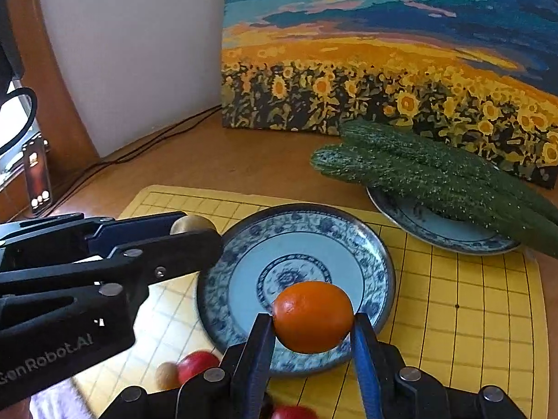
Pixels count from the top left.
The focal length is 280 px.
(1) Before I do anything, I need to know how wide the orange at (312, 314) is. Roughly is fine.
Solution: Around 3 centimetres.
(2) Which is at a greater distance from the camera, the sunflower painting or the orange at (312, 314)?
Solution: The sunflower painting.
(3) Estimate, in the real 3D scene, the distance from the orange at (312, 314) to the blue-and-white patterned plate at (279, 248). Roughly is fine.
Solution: Around 13 centimetres.
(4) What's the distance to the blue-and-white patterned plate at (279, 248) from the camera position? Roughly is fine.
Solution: Around 24 centimetres.
